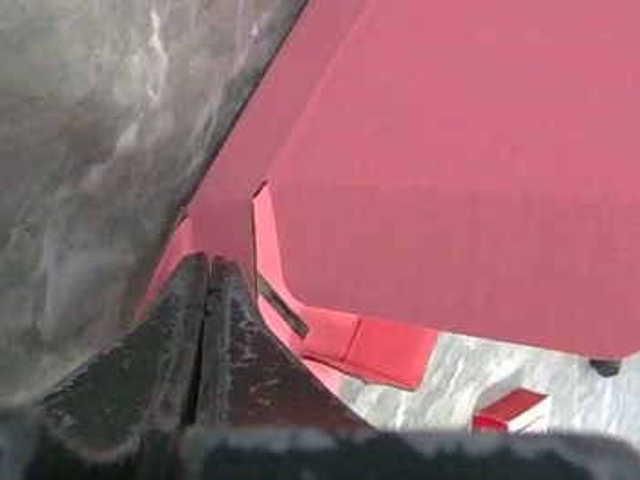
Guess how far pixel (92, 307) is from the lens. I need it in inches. ~6.4 inches
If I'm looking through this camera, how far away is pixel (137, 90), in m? ~0.162 metres
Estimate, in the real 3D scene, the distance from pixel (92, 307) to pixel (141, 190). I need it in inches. ~1.1 inches
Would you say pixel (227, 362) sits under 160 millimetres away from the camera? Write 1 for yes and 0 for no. 1
